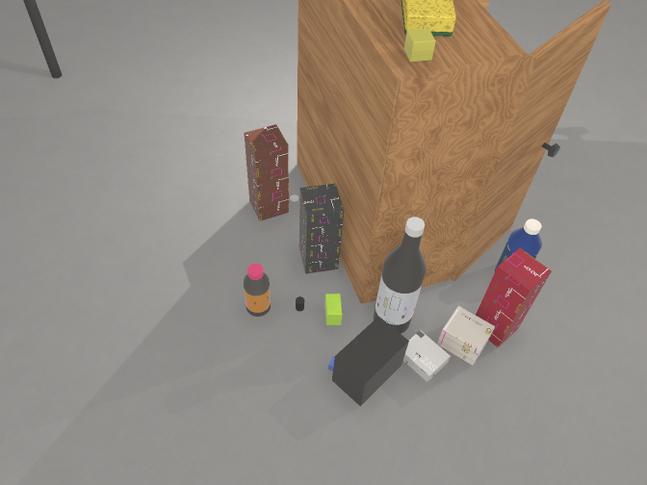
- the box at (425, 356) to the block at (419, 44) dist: 59.1 cm
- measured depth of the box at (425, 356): 115.1 cm
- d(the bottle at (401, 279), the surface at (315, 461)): 35.2 cm
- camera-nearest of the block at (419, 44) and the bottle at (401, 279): the block
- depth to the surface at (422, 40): 82.0 cm
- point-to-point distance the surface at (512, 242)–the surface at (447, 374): 29.8 cm
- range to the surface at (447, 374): 116.0 cm
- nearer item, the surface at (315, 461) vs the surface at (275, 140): the surface at (315, 461)
